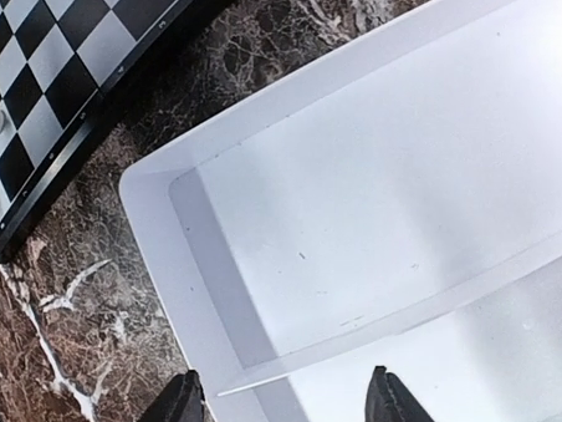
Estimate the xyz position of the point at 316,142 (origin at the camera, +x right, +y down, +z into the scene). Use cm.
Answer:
(1.5, -3.0, 18.4)

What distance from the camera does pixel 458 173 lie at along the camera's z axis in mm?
166

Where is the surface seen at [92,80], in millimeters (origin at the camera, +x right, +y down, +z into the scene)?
(-101, -68, 205)

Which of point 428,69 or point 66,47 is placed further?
point 66,47

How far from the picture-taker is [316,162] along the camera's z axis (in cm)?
18.4

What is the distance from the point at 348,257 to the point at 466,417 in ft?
0.30

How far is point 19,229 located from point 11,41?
4.92 inches

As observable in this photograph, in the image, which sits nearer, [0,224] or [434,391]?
[434,391]

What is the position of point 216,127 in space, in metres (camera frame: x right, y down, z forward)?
(-0.027, -0.035, 0.174)

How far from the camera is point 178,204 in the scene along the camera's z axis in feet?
0.67

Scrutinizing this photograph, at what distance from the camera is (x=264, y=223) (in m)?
0.19

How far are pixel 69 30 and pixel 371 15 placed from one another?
17.0 cm

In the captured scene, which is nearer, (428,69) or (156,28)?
(428,69)

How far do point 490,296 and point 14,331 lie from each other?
291 millimetres

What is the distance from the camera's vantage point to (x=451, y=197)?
16.7 centimetres

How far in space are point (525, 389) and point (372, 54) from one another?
16.0cm

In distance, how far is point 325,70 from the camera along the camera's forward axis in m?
0.17

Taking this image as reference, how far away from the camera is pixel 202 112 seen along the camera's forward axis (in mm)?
203

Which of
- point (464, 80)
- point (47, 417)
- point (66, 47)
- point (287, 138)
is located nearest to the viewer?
point (464, 80)

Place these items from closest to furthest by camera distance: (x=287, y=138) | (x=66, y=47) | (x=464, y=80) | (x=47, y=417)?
(x=464, y=80) → (x=287, y=138) → (x=66, y=47) → (x=47, y=417)

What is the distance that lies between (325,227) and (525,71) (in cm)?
11.1

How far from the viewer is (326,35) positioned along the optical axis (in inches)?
7.24

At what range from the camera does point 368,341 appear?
6.90 inches
